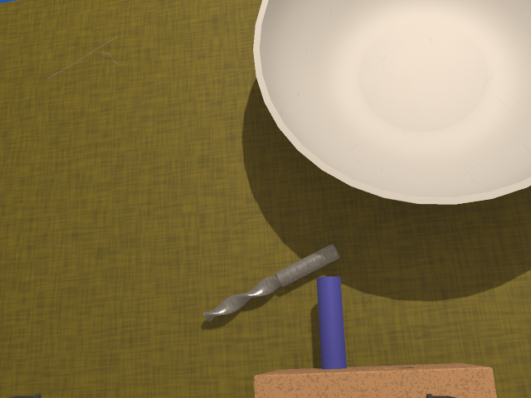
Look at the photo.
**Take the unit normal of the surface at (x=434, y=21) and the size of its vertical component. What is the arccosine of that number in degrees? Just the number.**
1

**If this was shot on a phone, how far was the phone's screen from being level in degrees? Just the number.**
20

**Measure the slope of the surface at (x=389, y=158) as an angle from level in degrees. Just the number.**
28

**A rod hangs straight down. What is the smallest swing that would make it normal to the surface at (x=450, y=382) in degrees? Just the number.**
0

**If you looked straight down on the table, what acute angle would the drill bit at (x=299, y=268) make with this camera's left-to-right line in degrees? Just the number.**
25

